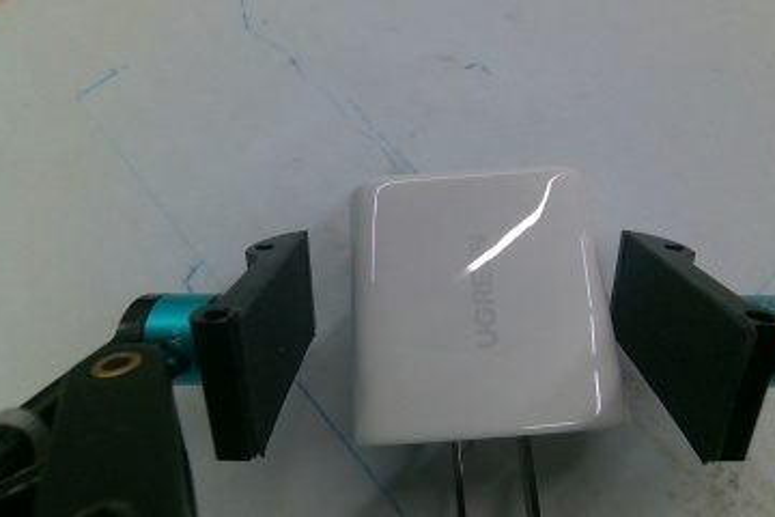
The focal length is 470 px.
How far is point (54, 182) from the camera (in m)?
0.122
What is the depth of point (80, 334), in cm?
10.8
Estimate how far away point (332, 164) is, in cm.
12.2
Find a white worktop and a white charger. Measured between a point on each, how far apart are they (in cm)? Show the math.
White worktop: at (636, 98), depth ~ 12.8 cm
White charger: at (483, 309), depth ~ 8.0 cm
Gap across the image ~ 7.1 cm
Depth gap = 12.8 - 8.0 = 4.8 cm
Straight-line distance = sqrt(gap across the image**2 + depth gap**2) = sqrt(7.1**2 + 4.8**2) = 8.6 cm
